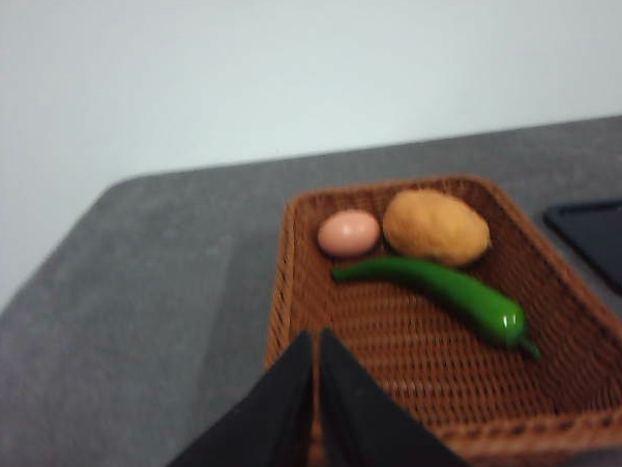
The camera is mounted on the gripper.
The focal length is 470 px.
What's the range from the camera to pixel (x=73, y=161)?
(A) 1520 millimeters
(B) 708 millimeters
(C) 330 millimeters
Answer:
(B)
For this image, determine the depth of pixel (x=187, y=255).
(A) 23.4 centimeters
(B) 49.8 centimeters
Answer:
(B)
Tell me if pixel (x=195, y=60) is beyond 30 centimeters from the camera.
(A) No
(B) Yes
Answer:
(B)
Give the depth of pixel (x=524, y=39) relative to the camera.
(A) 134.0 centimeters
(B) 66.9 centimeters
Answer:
(B)
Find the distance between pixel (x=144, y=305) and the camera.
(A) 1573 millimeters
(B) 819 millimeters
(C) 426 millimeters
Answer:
(C)
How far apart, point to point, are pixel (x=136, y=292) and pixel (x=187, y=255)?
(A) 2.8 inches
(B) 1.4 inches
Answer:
(A)
